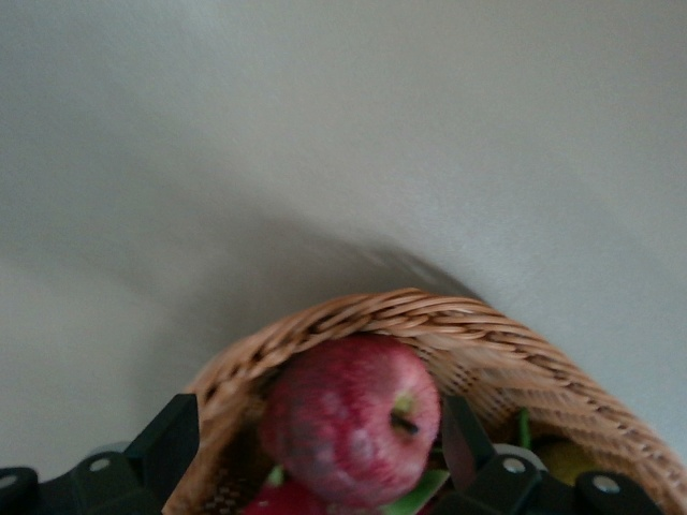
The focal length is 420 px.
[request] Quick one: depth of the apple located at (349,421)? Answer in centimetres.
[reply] 16.5
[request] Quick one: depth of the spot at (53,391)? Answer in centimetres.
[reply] 24.3
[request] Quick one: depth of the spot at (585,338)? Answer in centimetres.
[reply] 27.1
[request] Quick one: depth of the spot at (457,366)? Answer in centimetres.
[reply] 25.1
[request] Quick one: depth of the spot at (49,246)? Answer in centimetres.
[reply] 22.4
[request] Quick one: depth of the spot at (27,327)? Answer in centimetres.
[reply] 23.3
